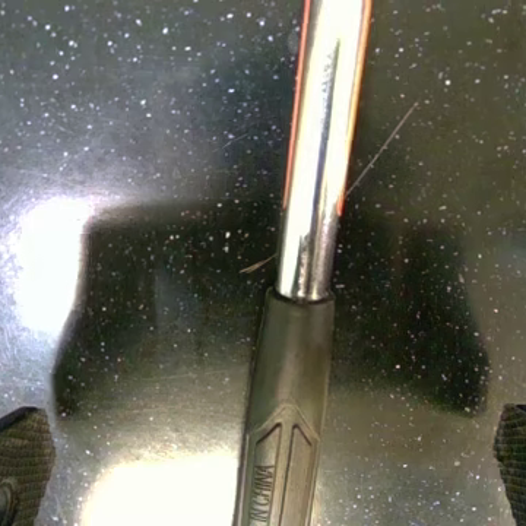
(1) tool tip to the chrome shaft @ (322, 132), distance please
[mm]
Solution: Approximately 57 mm.
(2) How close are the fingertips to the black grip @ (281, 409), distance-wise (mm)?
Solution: Distance is 7 mm.
